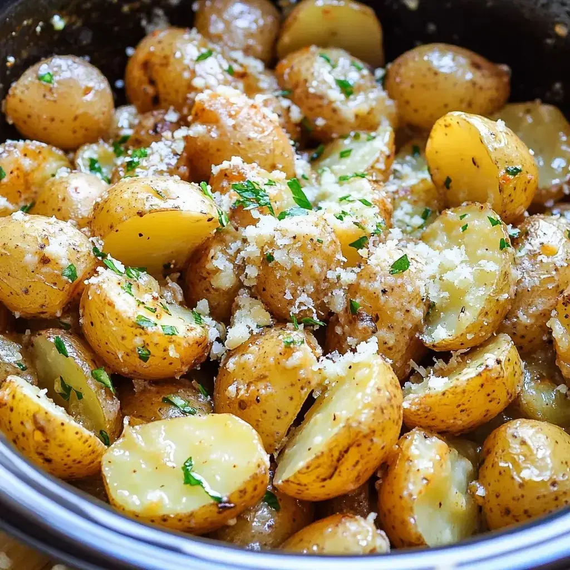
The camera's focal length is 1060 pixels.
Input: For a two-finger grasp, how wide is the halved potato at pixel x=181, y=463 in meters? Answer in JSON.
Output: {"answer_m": 0.034}
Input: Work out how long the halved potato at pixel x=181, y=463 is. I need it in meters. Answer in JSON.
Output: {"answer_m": 0.049}
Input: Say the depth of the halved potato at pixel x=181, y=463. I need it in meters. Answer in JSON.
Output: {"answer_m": 0.316}
